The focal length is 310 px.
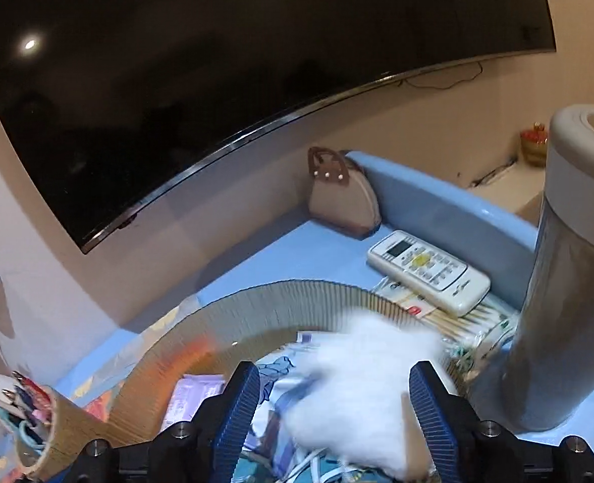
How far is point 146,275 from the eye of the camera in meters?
0.43

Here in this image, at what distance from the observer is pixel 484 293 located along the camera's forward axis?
23.7 cm

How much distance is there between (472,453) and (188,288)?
0.44 metres

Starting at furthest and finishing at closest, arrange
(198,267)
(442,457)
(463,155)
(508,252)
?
(463,155)
(198,267)
(508,252)
(442,457)

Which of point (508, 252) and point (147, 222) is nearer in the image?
point (508, 252)

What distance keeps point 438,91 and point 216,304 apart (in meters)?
0.54

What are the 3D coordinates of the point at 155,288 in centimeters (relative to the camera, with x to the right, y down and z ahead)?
(-22.4, 6.7, 45.0)

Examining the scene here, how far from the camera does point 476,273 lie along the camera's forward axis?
0.25 m

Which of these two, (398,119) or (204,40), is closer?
(204,40)

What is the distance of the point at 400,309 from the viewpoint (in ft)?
0.66

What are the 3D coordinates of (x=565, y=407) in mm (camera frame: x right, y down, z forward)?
(161, 94, 113)

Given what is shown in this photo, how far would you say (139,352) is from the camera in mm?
366

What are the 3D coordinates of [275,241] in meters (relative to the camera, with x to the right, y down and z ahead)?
(-0.030, -0.001, 0.446)

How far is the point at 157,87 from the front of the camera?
0.839 ft

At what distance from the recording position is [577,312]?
0.08 meters

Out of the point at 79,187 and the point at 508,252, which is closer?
the point at 508,252

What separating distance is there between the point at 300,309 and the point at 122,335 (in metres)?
0.33

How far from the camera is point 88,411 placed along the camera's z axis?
31.0 centimetres

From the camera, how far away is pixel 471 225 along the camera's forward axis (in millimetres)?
243

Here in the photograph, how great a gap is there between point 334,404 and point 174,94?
296 mm

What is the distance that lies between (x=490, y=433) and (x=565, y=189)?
0.256 ft

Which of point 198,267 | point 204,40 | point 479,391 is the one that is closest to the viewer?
point 479,391

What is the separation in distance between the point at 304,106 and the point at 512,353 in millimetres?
307
